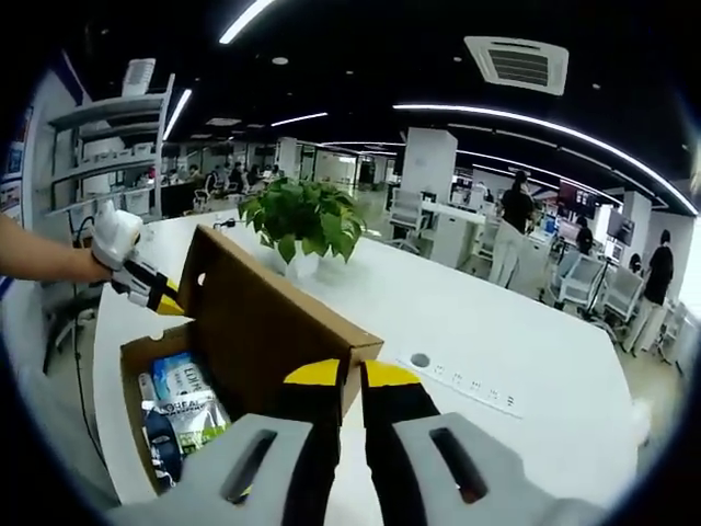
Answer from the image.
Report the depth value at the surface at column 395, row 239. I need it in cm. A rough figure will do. Roughly 362 cm
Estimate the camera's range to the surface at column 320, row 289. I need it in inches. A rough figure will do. Roughly 26 in
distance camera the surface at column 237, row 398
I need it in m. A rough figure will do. Roughly 0.22 m
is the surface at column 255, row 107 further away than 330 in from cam Nope
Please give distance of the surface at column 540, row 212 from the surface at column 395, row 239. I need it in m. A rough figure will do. Roughly 3.95 m
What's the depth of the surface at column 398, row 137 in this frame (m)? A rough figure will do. Roughly 5.28 m
